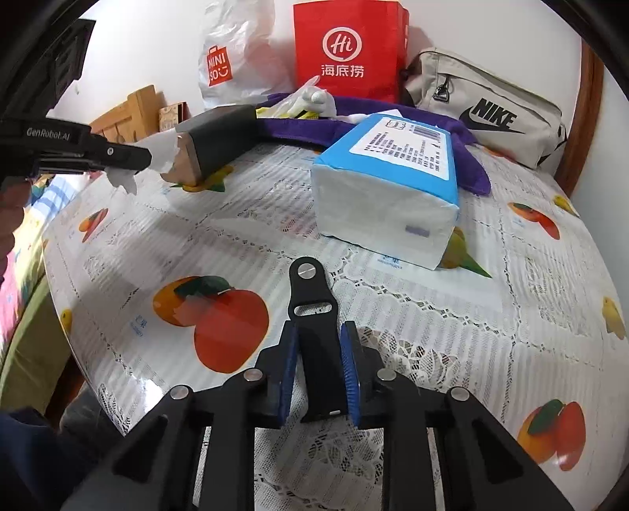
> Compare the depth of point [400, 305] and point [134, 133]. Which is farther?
point [134, 133]
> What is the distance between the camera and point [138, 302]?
approx. 133mm
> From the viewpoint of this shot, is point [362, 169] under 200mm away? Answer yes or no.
yes
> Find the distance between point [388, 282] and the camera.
approx. 144mm
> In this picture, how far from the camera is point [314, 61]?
approx. 385mm
